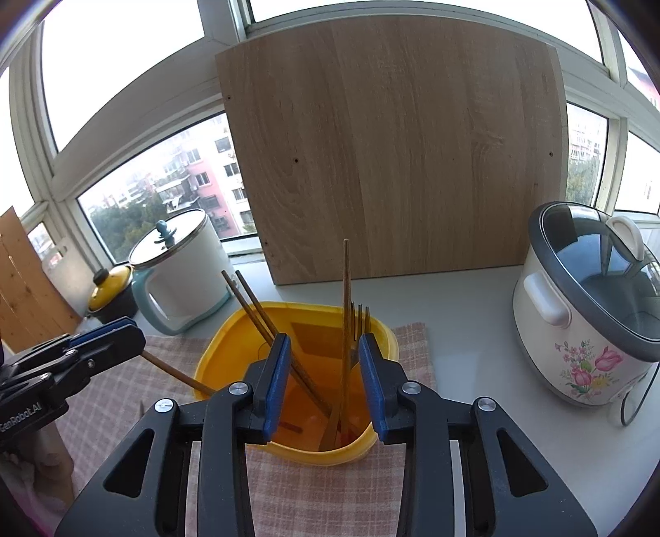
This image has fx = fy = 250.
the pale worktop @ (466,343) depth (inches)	11
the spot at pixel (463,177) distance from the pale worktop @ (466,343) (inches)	9
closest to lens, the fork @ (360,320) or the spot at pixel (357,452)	spot at pixel (357,452)
